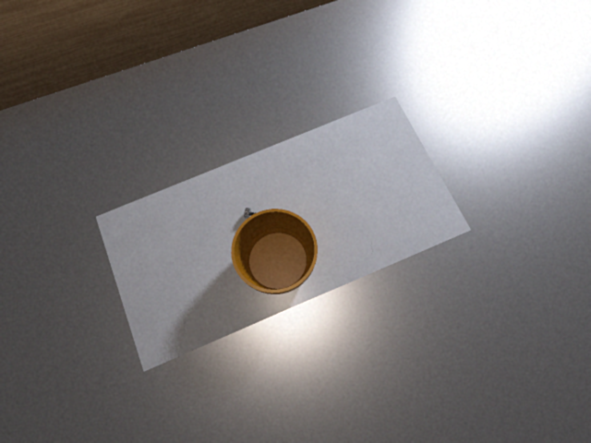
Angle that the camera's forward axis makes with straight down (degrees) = 18 deg
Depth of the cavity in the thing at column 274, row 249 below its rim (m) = 0.075 m
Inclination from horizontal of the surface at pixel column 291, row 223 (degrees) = 79 deg
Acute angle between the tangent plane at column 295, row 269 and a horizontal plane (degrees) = 0 deg
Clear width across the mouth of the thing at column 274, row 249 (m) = 0.130 m
